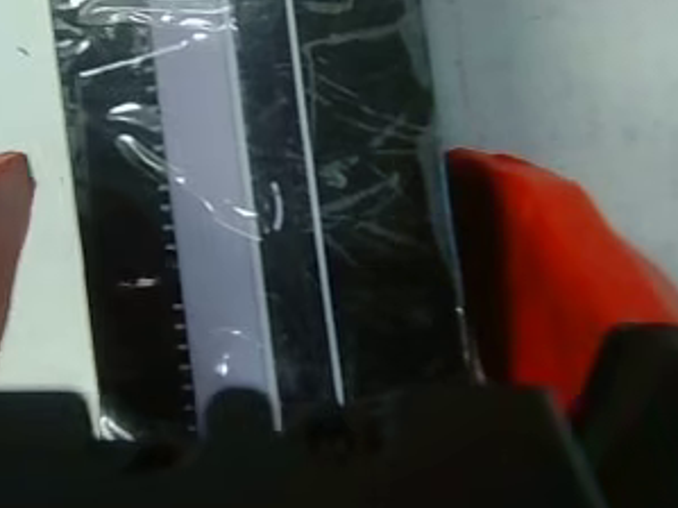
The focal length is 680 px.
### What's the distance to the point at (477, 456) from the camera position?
Roughly 0.057 m.

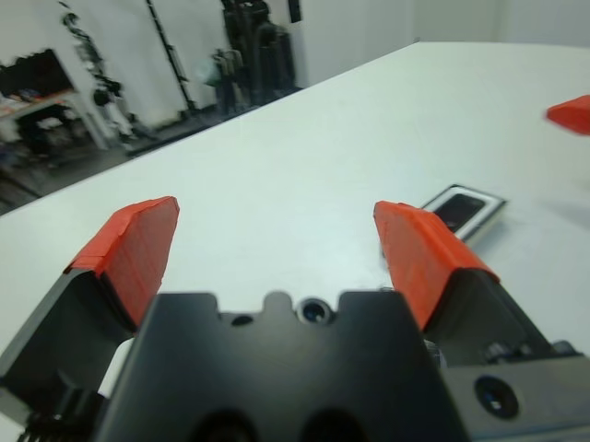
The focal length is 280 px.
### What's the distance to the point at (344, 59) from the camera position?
Roughly 3.104 m.

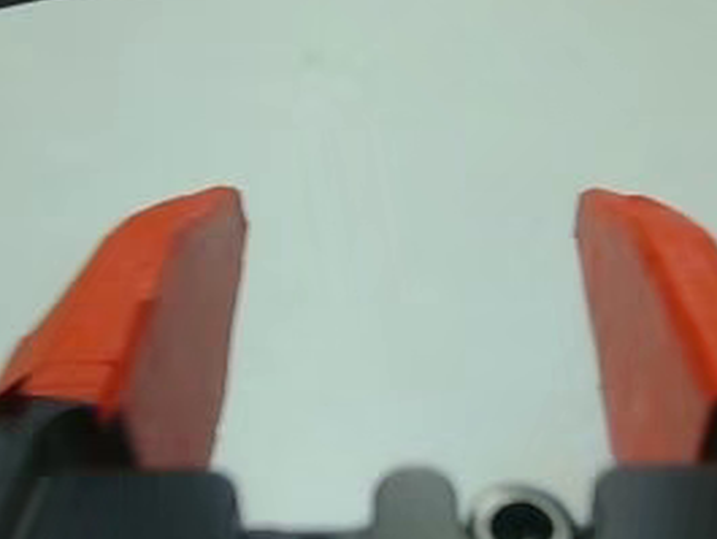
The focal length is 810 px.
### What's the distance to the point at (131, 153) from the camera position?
Roughly 0.453 m.

